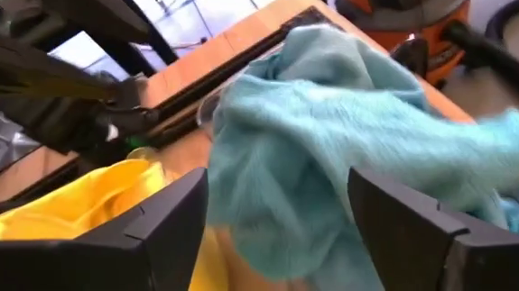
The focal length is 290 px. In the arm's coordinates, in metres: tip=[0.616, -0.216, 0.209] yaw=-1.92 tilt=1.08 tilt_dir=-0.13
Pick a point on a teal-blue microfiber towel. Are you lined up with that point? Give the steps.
Teal-blue microfiber towel: at (324, 113)
Where the gripper would land if lowered vertically: (333, 254)
Gap right in the picture ≈ 0.014 m (as if seen from straight overhead; perspective puts the point's pixel left of the landing spot)
Gap up in the picture ≈ 0.078 m
Picture right, in the arm's axes = (cos(yaw), sin(yaw)) = (cos(-1.92), sin(-1.92)) = (-0.342, -0.940)
Picture up, in the arm's axes = (-sin(yaw), cos(yaw)) = (0.940, -0.342)
Move = gap right × picture right + gap up × picture up = 0.014 × (-0.342, -0.940) + 0.078 × (0.940, -0.342) = (0.069, -0.040) m
New position = tip + move = (0.616, -0.216) + (0.069, -0.040) = (0.685, -0.256) m
Length of the move = √(0.069² + (-0.040)²) = 0.080 m
Lined up (within 0.02 m)? 0.080 ≥ 0.02, so no
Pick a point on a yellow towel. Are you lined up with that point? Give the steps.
Yellow towel: at (91, 200)
Where the gripper would land if lowered vertically: (333, 254)
Gap right in the picture ≈ -0.224 m
Gap up in the picture ≈ 0.071 m
Picture right, in the arm's axes = (cos(yaw), sin(yaw)) = (cos(-1.92), sin(-1.92)) = (-0.342, -0.940)
Picture up, in the arm's axes = (-sin(yaw), cos(yaw)) = (0.940, -0.342)
Move = gap right × picture right + gap up × picture up = -0.224 × (-0.342, -0.940) + 0.071 × (0.940, -0.342) = (0.143, 0.186) m
New position = tip + move = (0.616, -0.216) + (0.143, 0.186) = (0.759, -0.030) m
Length of the move = √(0.143² + 0.186²) = 0.235 m
Lined up (within 0.02 m)? 0.235 ≥ 0.02, so no
